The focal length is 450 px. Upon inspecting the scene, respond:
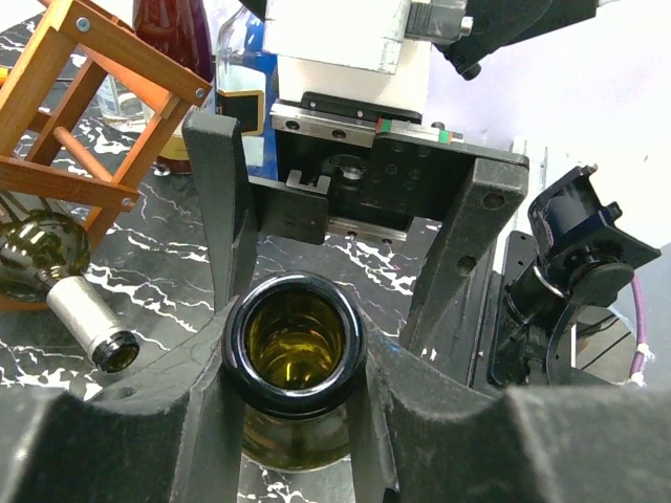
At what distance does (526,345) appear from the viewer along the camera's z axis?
0.429 m

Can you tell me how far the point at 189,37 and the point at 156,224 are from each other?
0.596 feet

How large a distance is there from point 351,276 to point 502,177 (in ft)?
0.952

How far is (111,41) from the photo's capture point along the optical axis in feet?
0.869

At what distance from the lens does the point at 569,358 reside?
0.432 m

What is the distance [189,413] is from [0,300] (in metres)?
0.335

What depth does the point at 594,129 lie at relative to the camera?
2.037 ft

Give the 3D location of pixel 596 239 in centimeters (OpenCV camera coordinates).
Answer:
(19.0, -0.9, 34.4)

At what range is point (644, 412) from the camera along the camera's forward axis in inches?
1.36

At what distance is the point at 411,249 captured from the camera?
0.492 meters

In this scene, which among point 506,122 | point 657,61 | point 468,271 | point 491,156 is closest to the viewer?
point 491,156

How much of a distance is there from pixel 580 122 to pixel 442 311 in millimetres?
534

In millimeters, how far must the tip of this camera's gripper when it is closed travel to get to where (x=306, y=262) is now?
308

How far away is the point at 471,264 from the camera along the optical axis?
0.199m

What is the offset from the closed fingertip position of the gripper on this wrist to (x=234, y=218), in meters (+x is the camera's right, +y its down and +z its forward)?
(-0.032, -0.034, 0.052)

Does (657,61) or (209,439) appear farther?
(657,61)

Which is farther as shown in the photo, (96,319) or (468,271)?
(96,319)

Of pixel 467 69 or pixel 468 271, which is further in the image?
pixel 467 69

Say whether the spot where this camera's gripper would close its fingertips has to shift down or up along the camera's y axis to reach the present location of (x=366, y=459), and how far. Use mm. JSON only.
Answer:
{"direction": "down", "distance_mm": 25}

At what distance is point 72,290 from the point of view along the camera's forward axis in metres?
0.287

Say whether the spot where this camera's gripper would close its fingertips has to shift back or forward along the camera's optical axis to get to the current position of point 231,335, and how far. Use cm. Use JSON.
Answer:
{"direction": "back", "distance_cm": 4.4}

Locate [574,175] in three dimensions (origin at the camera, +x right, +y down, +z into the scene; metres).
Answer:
(0.191, -0.061, 0.378)

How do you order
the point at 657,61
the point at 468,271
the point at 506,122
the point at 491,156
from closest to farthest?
the point at 491,156
the point at 468,271
the point at 657,61
the point at 506,122

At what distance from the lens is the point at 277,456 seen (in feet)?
0.414

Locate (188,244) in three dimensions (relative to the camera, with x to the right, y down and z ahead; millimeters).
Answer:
(-147, -7, 443)

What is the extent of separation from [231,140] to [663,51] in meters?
0.561

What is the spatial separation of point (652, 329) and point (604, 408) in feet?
1.779
